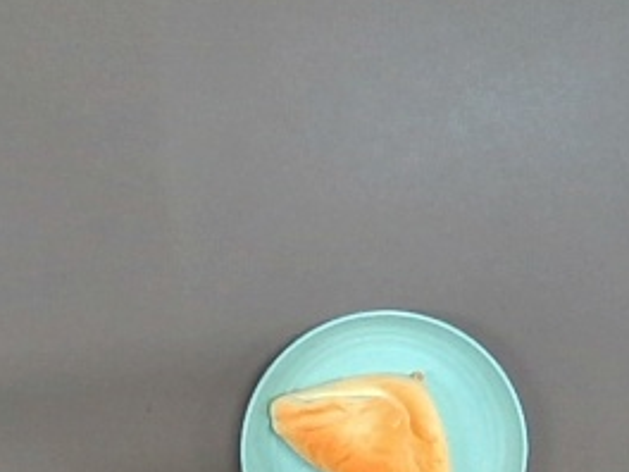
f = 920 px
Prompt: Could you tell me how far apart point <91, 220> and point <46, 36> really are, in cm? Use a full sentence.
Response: The straight-line distance between point <91, 220> and point <46, 36> is 12.7 centimetres.

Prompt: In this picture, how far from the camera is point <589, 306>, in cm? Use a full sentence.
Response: Looking through the camera, point <589, 306> is about 64.4 centimetres away.

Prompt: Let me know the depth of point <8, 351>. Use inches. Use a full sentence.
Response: Relative to the camera, point <8, 351> sits at a depth of 25.7 inches.

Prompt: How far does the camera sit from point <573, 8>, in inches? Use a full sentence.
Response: From the viewpoint of this photo, point <573, 8> is 25.3 inches away.

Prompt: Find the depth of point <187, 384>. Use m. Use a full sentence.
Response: Relative to the camera, point <187, 384> sits at a depth of 0.651 metres.

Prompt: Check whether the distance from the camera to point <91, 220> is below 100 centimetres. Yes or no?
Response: Yes.

